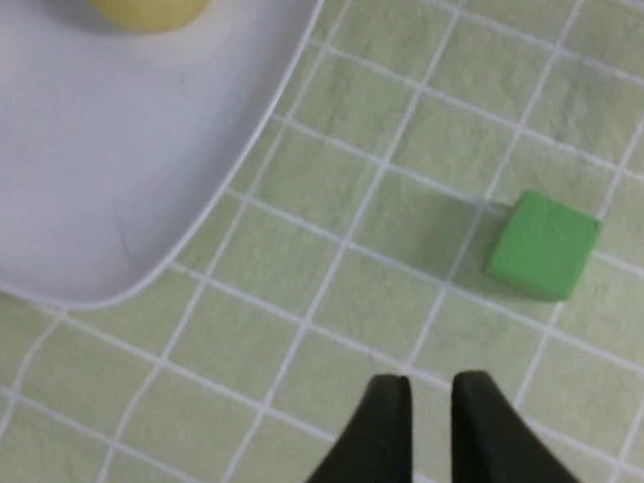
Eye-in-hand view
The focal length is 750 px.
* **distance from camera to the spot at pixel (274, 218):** 33.4 centimeters.
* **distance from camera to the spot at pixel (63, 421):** 33.0 centimeters.
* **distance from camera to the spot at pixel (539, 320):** 31.4 centimeters.
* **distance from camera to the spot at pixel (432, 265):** 32.3 centimeters.
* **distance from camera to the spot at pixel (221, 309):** 33.0 centimeters.
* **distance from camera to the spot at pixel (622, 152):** 32.2 centimeters.
